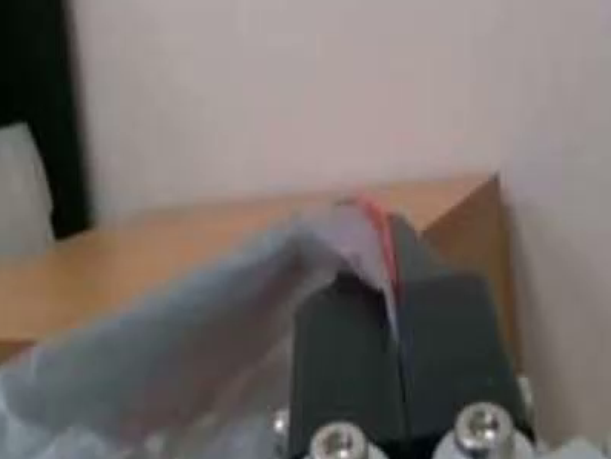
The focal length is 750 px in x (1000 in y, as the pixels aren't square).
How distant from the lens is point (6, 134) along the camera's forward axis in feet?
2.553

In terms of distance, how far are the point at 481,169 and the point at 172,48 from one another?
1.098 feet

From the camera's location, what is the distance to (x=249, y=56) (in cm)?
71.8

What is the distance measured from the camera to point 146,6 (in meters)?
0.775

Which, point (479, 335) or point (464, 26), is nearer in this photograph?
point (479, 335)

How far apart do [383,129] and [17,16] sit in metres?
0.416

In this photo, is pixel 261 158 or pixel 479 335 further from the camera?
pixel 261 158

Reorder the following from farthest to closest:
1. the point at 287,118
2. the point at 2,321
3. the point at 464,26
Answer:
the point at 287,118 > the point at 464,26 > the point at 2,321

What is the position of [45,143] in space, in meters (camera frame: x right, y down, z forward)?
(-0.281, -0.071, 0.823)

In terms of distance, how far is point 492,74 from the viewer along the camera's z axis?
0.597 metres

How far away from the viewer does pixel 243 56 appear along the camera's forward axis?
722 millimetres

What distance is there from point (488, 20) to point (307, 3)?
17.2 cm

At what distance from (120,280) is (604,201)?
361 mm

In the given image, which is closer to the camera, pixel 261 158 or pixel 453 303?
pixel 453 303

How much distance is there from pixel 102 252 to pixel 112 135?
0.220 metres

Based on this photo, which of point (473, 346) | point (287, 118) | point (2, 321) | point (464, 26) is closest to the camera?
point (473, 346)

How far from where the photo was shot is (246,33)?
2.352 ft

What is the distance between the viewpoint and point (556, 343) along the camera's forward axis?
1.986ft

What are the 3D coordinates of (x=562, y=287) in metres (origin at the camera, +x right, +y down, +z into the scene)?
(0.207, 0.035, 0.594)

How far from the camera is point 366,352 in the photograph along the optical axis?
0.364 ft

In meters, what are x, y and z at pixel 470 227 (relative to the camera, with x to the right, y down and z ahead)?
(0.120, -0.001, 0.539)

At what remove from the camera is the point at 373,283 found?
0.124 metres
